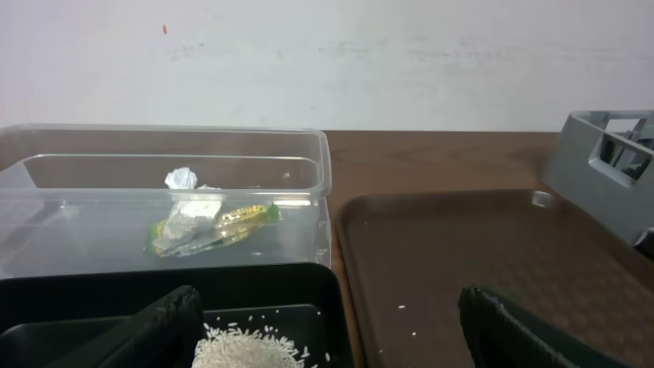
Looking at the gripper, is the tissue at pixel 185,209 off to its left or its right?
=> Left.
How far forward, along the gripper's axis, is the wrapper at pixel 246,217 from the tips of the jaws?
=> 17.3 centimeters.
